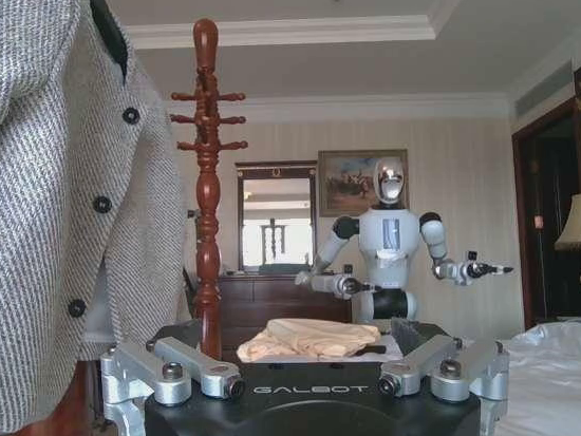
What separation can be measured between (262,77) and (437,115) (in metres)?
1.674

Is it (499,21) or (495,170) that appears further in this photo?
(495,170)

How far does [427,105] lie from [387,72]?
0.694m

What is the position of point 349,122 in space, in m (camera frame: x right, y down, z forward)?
(0.543, -0.883, 3.931)

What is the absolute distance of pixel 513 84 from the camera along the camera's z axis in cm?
375.5

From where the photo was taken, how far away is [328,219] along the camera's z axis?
3.803 metres

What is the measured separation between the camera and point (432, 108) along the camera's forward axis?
3.946m

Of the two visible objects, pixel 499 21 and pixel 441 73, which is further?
pixel 441 73

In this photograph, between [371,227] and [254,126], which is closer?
[371,227]

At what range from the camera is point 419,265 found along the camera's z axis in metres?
3.770

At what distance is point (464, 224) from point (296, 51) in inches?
83.49

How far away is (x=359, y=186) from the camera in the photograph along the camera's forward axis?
3.842m

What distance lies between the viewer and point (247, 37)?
2.955m

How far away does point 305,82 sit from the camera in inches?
142.19

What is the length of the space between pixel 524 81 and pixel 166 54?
295.3 centimetres

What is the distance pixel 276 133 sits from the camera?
3.918 meters

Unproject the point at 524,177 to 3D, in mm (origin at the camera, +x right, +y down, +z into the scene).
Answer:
(2059, -352, 3738)
